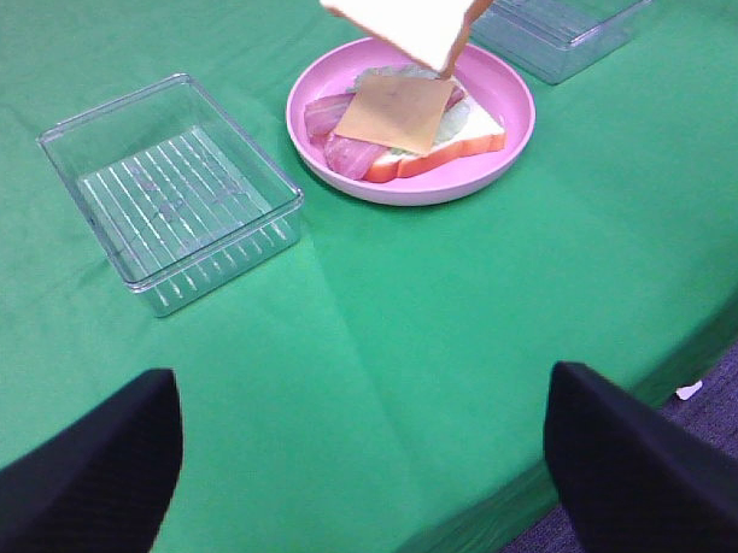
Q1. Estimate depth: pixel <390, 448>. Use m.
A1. 0.365

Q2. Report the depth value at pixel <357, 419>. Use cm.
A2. 37.6

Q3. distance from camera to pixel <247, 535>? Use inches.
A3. 13.3

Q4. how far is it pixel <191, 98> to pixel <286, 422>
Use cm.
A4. 30.4

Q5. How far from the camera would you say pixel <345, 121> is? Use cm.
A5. 49.6

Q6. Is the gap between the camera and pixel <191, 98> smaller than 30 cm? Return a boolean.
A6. false

